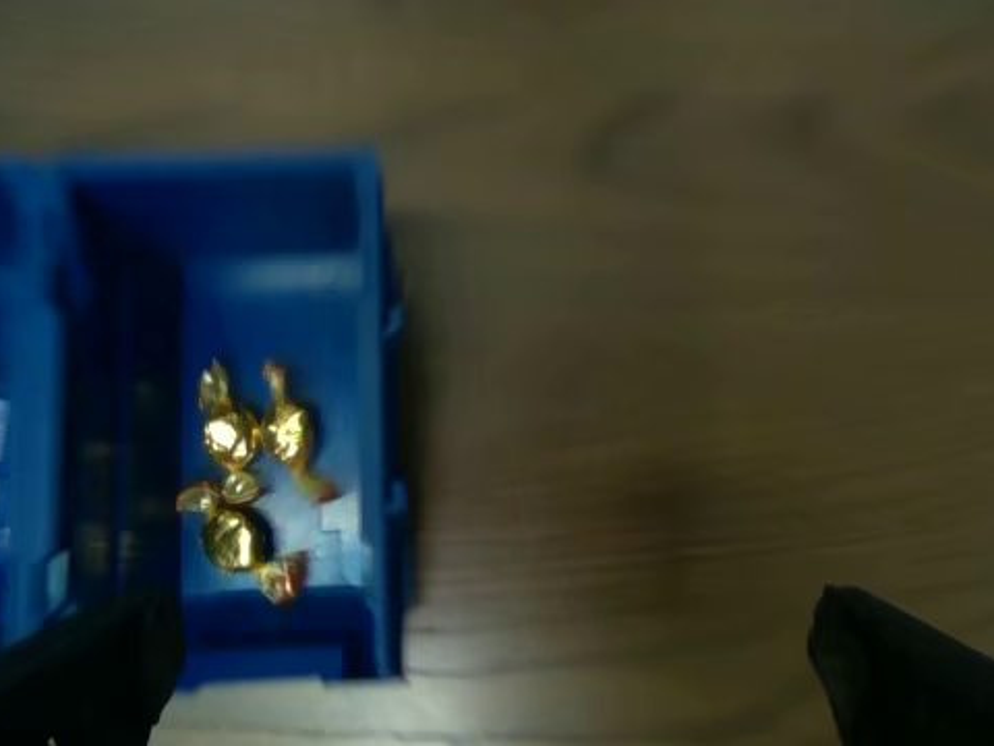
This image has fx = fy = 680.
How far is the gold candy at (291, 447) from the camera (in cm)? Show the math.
Actual size: about 5.4 cm
Opposite edges: (263, 368), (309, 497)
Apparent size = sqrt((309 - 263)^2 + (497 - 368)^2) = 137 px
Distance = focal length * actual size / apparent size = 680 * 5.4 / 137 = 26.8 cm
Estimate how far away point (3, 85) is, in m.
0.278
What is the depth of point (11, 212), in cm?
21.7
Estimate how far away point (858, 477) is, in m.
0.285
